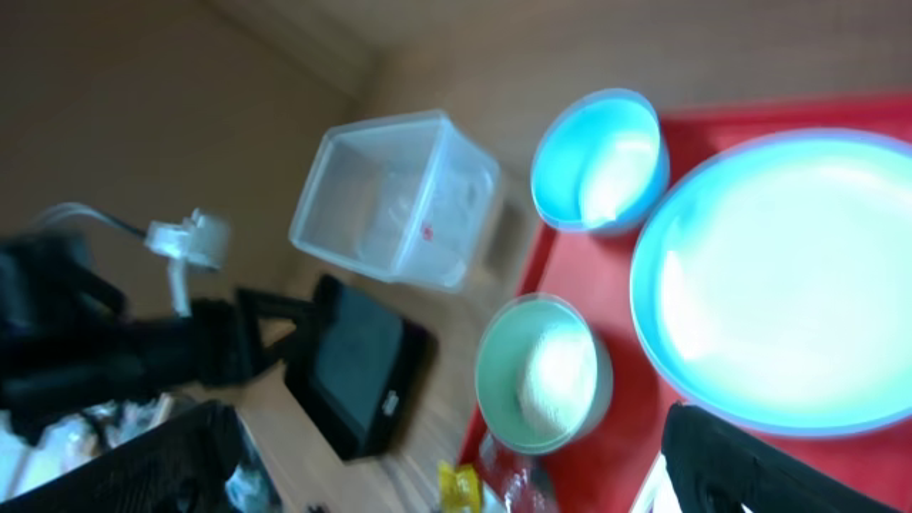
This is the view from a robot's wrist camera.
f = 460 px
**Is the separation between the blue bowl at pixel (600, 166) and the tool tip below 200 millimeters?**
No.

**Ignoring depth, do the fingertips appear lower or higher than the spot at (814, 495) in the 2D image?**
Higher.

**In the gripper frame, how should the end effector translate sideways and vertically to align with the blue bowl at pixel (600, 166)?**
Right 136 millimeters, down 32 millimeters.

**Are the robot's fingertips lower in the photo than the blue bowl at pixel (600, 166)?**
Yes.

